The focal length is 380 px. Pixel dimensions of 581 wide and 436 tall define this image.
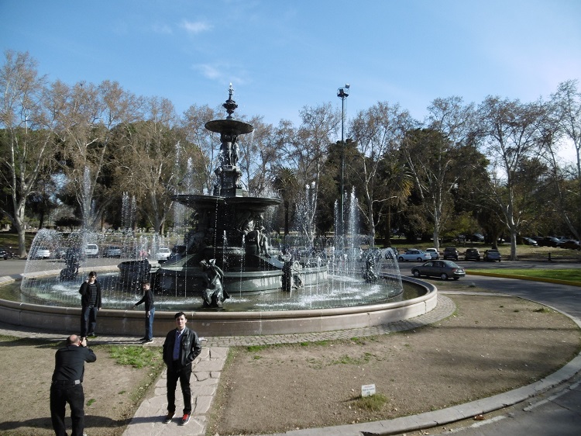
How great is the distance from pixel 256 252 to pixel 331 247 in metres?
27.0

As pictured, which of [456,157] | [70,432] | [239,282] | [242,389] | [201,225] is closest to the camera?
[70,432]

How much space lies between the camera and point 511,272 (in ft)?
82.3

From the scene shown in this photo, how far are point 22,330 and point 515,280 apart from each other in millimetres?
23564

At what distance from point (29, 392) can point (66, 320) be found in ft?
11.4

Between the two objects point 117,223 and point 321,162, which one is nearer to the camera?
point 321,162

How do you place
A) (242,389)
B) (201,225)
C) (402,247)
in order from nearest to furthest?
(242,389) → (201,225) → (402,247)

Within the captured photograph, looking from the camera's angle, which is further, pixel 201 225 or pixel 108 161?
pixel 108 161

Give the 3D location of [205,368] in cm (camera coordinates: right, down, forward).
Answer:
(-149, 265, 664)

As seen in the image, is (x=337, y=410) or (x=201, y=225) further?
(x=201, y=225)

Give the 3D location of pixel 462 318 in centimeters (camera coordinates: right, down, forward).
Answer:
(505, 295, 1111)

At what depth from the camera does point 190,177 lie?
146 ft

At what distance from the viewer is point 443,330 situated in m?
9.63

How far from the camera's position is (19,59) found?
32312 millimetres

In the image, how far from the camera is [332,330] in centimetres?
916

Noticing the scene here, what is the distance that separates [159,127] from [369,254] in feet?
106

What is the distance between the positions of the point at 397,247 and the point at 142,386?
2035 inches

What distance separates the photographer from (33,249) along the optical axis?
117ft

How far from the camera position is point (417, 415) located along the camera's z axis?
5.08 m

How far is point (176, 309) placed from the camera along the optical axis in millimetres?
10125

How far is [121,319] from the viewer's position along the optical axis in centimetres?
856

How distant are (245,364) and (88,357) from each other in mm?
3151

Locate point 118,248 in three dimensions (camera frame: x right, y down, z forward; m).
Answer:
(-17.54, 3.13, 38.59)
